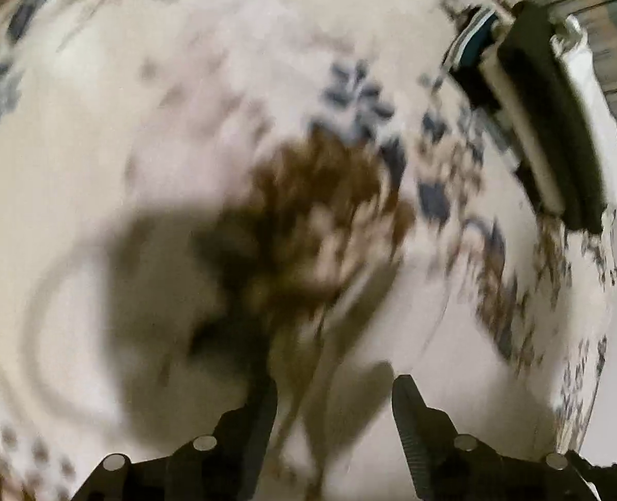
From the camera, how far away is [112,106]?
0.490 feet

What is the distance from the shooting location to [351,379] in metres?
0.20

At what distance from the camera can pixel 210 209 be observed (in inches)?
6.89

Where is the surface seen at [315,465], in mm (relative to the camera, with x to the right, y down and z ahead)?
(2, 145, 179)

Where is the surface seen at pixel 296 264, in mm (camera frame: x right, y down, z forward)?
(-7, 9, 198)

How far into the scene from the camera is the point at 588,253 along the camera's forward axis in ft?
1.67

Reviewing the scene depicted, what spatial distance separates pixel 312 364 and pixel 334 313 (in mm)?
37

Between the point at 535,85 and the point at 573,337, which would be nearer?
the point at 535,85

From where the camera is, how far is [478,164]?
0.32 meters

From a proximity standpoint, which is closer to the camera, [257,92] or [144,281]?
[144,281]

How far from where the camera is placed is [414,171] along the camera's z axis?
0.27 meters

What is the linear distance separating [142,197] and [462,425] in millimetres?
336

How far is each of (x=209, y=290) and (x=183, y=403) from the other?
65 mm

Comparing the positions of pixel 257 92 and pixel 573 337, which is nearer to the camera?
pixel 257 92

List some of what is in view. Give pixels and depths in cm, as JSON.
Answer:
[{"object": "floral bedspread", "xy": [174, 120], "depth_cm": 16.9}]

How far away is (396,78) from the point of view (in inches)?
10.69

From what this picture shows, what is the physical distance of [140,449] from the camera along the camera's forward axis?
0.433ft

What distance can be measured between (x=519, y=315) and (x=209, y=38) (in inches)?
17.40
